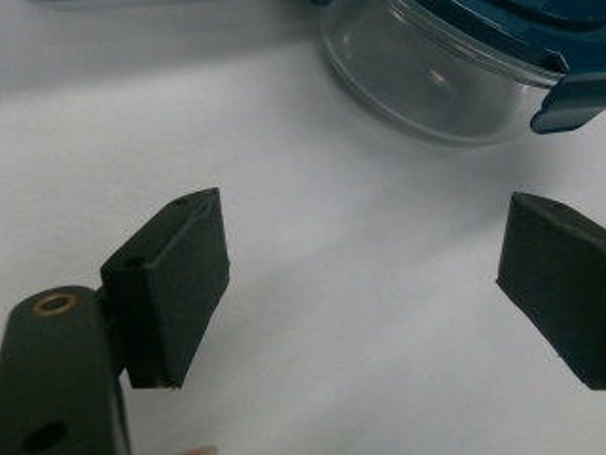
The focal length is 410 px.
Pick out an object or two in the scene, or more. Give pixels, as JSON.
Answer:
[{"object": "glass bowl", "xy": [428, 76]}]

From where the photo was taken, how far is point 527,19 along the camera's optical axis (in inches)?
5.15

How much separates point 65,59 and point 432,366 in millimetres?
171

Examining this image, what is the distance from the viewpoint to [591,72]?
12.8cm

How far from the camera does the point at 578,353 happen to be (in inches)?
2.99

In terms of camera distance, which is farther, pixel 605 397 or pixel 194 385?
pixel 605 397

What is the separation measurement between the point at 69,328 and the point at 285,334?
2.83 inches

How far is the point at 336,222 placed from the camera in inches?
5.99

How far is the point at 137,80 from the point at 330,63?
3.39 inches

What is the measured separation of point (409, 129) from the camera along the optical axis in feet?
0.612

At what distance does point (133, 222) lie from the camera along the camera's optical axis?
134mm

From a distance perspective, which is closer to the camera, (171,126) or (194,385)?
(194,385)

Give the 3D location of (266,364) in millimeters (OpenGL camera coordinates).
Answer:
(-11, -40, -122)

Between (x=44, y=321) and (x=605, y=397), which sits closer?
(x=44, y=321)

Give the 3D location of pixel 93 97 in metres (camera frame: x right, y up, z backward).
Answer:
(-0.075, 0.047, -0.154)

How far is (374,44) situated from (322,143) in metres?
0.072

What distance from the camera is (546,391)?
0.139 metres

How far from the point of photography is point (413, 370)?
0.432 feet
